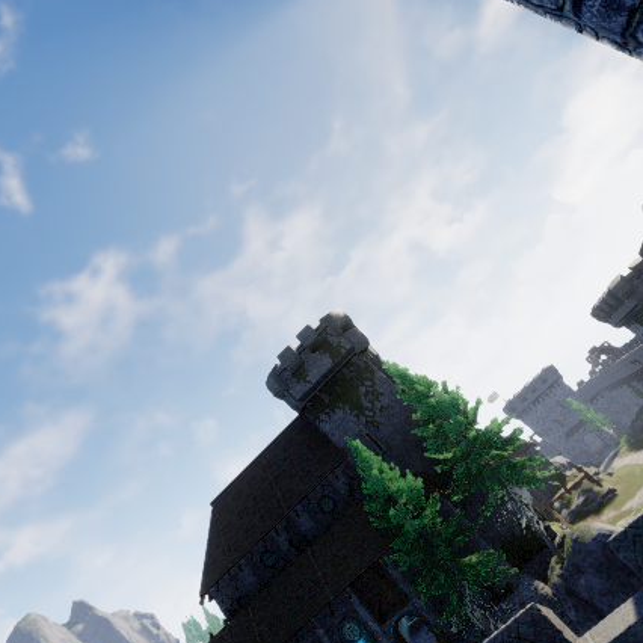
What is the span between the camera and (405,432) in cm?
3361

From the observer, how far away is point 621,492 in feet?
197

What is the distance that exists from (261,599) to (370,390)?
641 inches

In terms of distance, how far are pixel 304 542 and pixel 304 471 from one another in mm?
4896

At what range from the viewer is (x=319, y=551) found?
3128 centimetres

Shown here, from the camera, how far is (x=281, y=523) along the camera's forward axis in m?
34.3

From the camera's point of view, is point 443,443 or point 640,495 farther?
point 640,495

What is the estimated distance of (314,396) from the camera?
117 ft

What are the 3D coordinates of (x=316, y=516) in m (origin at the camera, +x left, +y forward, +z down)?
(0.58, 33.73, 14.02)

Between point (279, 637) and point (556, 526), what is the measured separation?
20.0 metres

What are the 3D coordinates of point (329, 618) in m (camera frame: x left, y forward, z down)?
(-0.35, 29.03, 18.42)

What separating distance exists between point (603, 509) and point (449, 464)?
41.3 metres

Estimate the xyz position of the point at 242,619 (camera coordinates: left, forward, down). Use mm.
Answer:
(5580, 31566, 20638)

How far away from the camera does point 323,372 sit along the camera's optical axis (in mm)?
35652

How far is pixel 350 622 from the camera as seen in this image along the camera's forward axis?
2873 cm

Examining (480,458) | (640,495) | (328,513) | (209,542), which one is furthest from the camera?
(640,495)

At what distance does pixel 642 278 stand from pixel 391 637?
4373 centimetres

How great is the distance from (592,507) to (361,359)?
4088 centimetres

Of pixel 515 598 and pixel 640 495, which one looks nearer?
pixel 515 598

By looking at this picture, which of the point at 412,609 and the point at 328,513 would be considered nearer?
the point at 412,609

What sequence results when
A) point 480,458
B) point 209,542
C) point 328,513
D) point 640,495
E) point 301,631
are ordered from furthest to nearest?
1. point 640,495
2. point 209,542
3. point 328,513
4. point 301,631
5. point 480,458

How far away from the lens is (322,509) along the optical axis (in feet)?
111

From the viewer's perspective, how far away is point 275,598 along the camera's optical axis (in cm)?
3107
